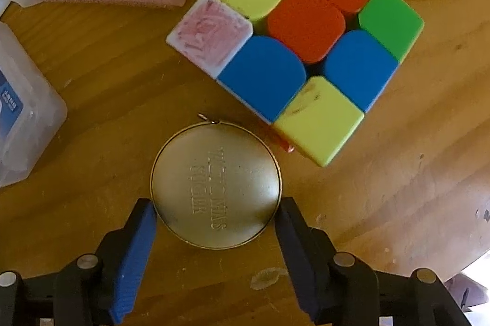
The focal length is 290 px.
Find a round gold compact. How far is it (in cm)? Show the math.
Position in the image: (216, 183)
Edge pixels: (165, 144), (265, 226)
Apparent size = sqrt((265 - 165)**2 + (226 - 144)**2) = 129 px
Actual size ~ 5.3 cm
Distance = focal length * actual size / apparent size = 290 * 5.3 / 129 = 11.9 cm
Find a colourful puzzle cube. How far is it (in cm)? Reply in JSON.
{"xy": [307, 20], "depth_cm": 6.9}
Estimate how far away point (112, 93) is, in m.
0.14
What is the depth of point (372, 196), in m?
0.12
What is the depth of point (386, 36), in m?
0.07
